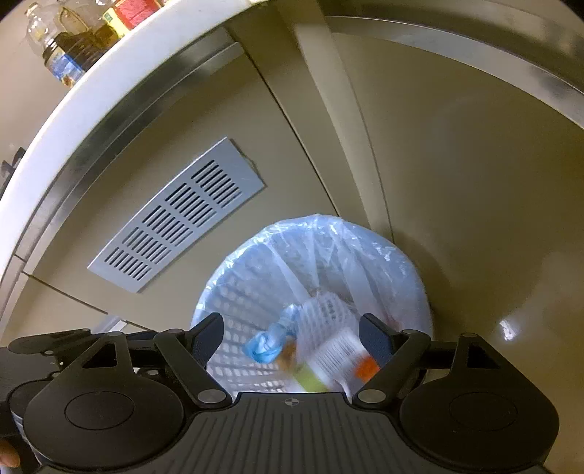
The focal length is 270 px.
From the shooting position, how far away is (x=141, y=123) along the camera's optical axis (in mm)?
192

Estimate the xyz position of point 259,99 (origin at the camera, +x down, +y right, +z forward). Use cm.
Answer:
(-14.5, -2.9, 22.8)

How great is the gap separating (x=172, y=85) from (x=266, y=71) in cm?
8.6

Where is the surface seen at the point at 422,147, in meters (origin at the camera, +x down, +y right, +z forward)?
(-0.068, 0.086, 0.153)

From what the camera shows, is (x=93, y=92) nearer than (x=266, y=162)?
Yes

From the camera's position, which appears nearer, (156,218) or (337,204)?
(156,218)

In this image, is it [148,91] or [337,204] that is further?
[337,204]

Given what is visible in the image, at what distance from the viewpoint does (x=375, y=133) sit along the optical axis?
0.670ft

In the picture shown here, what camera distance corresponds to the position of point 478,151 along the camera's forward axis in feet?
0.341

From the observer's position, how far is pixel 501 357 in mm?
64

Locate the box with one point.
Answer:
[336,356]

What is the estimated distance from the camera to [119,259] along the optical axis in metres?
0.280

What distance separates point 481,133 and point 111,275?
0.375 m

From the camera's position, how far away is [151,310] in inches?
14.24

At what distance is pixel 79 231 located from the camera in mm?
228

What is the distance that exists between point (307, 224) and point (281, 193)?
2.69 inches

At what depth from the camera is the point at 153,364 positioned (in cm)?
8.0

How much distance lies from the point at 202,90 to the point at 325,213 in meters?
0.235
